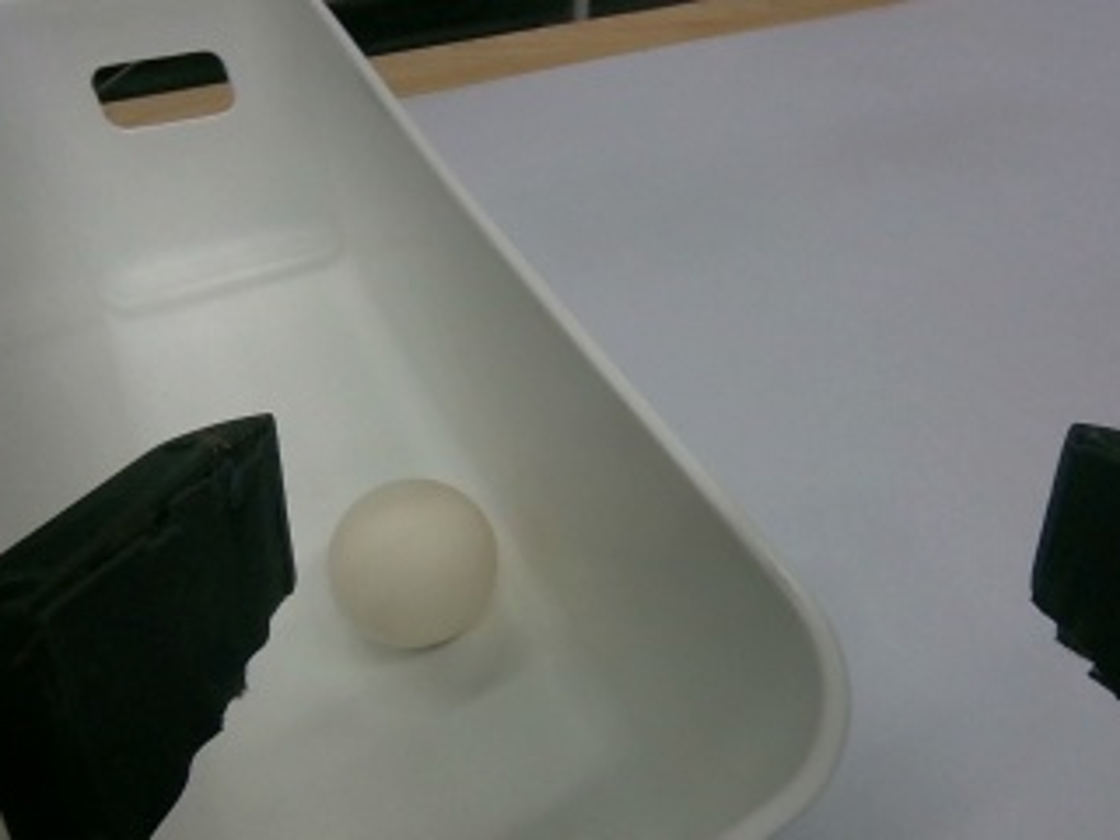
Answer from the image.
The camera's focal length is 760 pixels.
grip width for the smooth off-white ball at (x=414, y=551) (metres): 0.038
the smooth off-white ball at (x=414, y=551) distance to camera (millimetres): 173
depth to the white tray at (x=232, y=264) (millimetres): 285
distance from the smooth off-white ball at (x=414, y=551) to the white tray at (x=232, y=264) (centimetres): 17.1
